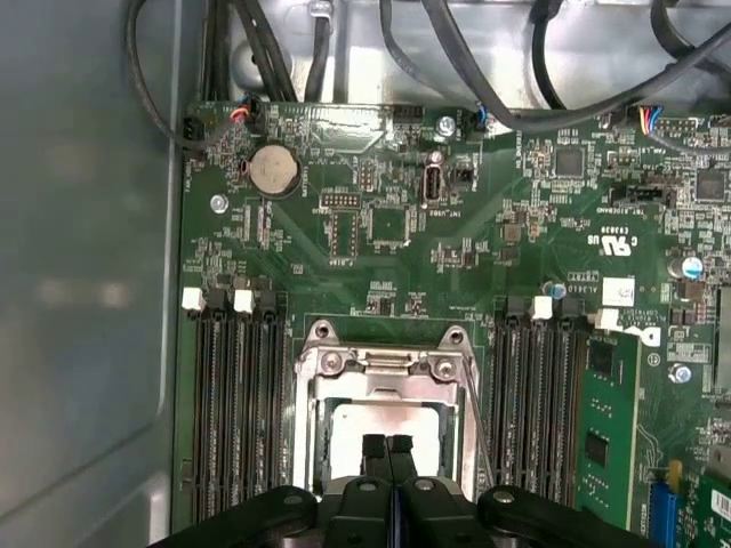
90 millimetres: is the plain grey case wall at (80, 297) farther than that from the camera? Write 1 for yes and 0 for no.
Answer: 1
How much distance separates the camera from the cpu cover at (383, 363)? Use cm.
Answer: 18.4 centimetres from the camera.
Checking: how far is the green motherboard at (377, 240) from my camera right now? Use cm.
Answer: Depth: 19.0 centimetres.
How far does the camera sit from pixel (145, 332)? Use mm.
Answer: Pixel (145, 332) sits about 173 millimetres away.
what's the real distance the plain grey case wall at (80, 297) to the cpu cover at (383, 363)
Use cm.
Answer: Close to 10.9 centimetres.
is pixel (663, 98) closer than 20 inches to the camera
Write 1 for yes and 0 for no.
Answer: 1
